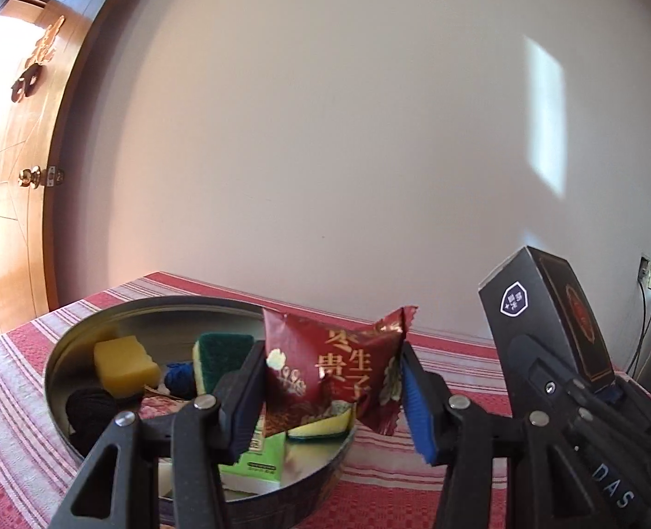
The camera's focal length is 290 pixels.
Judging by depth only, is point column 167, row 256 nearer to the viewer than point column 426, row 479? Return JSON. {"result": false}
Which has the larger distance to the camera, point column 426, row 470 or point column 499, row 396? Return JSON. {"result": "point column 499, row 396"}
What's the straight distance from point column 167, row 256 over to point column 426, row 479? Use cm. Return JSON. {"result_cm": 62.7}
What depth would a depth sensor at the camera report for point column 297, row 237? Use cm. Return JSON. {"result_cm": 52.8}
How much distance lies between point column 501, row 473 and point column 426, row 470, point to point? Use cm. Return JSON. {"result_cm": 8.1}
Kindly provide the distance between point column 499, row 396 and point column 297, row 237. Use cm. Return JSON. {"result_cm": 43.5}
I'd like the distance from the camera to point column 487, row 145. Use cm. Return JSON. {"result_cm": 44.7}
